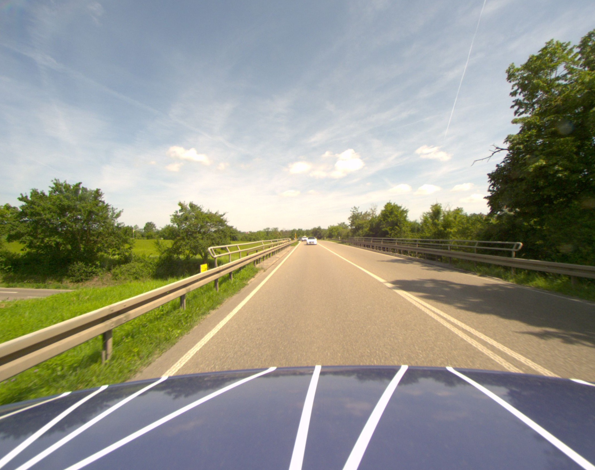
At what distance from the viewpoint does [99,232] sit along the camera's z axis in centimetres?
3198

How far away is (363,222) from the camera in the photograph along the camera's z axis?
46397mm

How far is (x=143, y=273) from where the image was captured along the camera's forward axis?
34.2 meters

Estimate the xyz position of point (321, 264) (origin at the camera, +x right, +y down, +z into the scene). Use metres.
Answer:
(1.52, 1.71, 14.86)

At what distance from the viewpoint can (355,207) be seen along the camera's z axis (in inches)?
1877

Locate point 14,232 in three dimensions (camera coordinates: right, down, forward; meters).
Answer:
(-30.06, -0.28, 30.26)

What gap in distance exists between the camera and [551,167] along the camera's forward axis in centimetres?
847

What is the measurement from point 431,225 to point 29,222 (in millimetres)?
50134

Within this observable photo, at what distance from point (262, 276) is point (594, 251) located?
12.0 meters

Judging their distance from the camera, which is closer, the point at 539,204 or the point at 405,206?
the point at 539,204

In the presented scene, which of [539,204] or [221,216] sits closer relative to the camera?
[539,204]

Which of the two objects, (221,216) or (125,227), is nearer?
(221,216)

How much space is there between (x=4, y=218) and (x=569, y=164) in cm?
5229

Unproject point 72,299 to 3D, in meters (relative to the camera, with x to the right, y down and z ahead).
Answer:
(-7.49, 2.20, 9.29)

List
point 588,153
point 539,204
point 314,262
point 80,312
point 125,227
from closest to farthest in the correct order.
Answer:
1. point 80,312
2. point 588,153
3. point 539,204
4. point 314,262
5. point 125,227

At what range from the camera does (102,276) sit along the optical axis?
3386 cm

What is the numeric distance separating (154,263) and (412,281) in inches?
1360

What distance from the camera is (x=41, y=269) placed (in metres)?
34.3

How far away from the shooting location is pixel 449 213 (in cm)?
3002

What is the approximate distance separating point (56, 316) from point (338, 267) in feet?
33.7

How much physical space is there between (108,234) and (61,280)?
24.8ft

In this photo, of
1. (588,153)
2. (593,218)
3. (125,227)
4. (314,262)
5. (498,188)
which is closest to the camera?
(593,218)

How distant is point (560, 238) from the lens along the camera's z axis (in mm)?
8548
